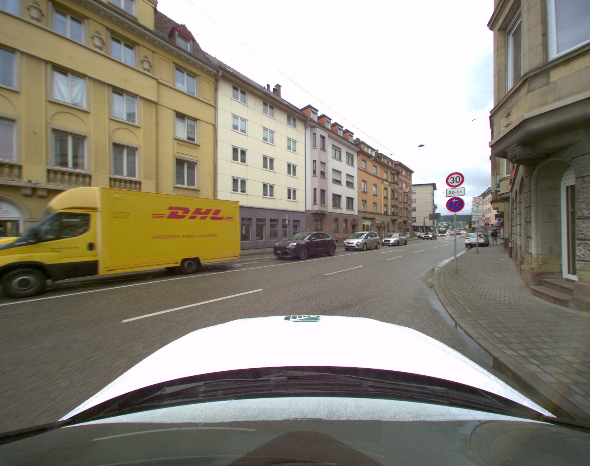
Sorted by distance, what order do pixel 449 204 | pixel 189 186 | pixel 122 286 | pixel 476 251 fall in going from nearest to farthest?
pixel 122 286
pixel 449 204
pixel 189 186
pixel 476 251

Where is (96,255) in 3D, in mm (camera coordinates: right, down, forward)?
(-5680, 653, 6174)

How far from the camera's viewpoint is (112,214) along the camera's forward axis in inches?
250

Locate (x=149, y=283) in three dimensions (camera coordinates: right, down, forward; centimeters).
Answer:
(-453, 155, 670)

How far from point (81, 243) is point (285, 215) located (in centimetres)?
1520

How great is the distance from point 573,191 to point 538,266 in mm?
2119

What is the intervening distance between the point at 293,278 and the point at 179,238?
13.7ft

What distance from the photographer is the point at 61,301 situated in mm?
5063

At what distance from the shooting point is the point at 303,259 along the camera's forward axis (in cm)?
1249

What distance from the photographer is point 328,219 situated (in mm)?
28556

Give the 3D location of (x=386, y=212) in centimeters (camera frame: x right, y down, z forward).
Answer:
(1732, -381, 4357)

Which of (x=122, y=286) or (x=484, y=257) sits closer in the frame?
(x=122, y=286)

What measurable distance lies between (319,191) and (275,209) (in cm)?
669

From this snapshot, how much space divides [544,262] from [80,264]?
11818 millimetres

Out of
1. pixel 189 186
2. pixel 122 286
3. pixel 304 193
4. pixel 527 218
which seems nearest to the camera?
pixel 527 218

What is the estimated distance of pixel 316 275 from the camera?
26.3 feet

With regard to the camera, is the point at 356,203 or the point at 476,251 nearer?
the point at 476,251

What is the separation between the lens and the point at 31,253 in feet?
17.5

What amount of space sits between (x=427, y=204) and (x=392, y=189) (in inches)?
1564

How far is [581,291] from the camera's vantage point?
4.09m

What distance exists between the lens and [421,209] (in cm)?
7611

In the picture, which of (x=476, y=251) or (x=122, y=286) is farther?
(x=476, y=251)

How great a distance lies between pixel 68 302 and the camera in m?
4.91
